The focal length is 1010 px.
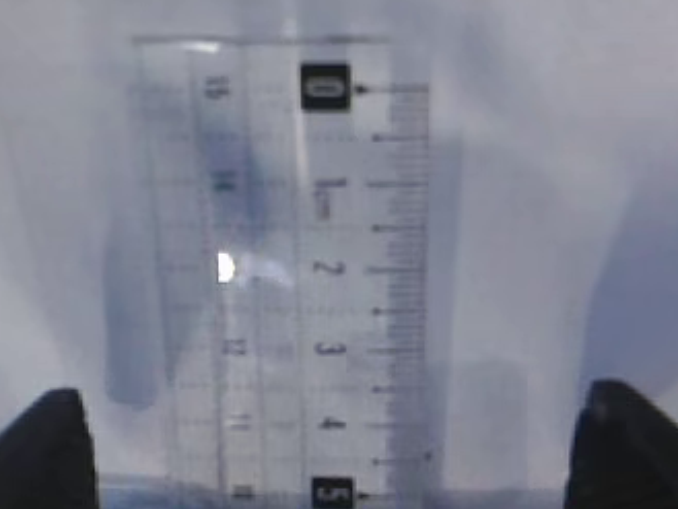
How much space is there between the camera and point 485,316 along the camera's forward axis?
12.7 cm

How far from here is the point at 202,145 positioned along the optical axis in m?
0.100

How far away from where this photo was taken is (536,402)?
0.131 m

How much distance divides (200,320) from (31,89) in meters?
0.036

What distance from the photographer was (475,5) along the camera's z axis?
114mm

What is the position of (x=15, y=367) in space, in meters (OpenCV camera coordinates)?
(-0.042, 0.015, 0.133)

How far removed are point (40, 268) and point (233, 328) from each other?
0.106ft

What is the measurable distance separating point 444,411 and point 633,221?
34mm

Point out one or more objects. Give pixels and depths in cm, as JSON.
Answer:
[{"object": "ruler", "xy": [291, 264], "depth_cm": 10.6}]

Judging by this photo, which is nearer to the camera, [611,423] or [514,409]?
[611,423]

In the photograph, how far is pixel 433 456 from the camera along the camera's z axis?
13.4 cm

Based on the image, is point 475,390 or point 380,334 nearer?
point 380,334

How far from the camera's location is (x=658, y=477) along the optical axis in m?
0.094

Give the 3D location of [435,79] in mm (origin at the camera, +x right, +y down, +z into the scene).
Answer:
(11, -20, 117)

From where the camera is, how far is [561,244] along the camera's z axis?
0.123m

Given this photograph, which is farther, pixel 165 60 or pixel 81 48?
pixel 81 48

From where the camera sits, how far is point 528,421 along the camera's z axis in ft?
0.432

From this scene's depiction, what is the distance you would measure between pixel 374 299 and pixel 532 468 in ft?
0.137
